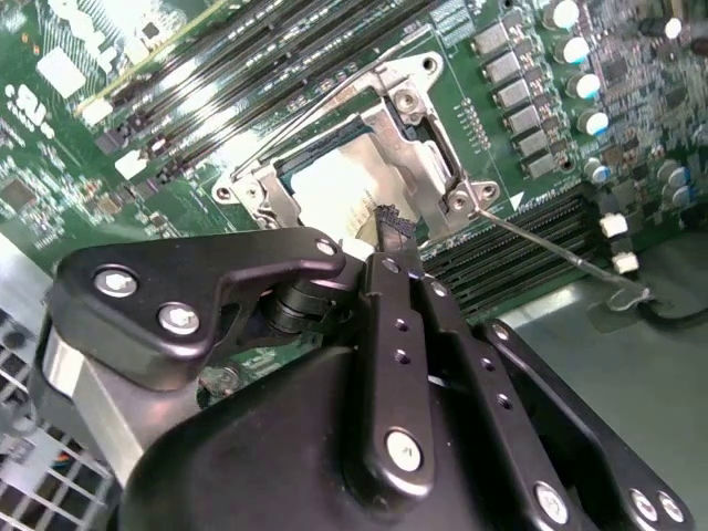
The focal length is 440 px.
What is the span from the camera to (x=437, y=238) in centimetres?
17.3

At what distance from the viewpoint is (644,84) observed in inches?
6.29

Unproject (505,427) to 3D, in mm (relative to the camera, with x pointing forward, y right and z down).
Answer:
(79, 27, 30)

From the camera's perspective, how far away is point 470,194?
17.6 cm

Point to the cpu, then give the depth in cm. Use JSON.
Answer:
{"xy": [333, 188], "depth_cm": 17.1}

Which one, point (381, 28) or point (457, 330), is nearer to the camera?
point (457, 330)

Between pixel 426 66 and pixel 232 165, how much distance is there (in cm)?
8.2

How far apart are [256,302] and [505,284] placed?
136 millimetres

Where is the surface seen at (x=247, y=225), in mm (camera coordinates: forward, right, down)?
(188, -45, -16)

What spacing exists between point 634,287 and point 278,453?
179 millimetres

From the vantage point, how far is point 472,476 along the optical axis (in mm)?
75

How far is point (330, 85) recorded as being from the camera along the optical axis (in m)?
0.16

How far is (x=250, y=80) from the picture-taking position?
6.10 inches

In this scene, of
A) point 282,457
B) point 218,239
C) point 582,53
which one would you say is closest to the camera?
point 282,457

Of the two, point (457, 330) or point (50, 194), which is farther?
point (50, 194)

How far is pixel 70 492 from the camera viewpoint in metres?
0.23

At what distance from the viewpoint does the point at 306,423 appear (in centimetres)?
7.1

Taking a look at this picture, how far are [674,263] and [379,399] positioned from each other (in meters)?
0.18
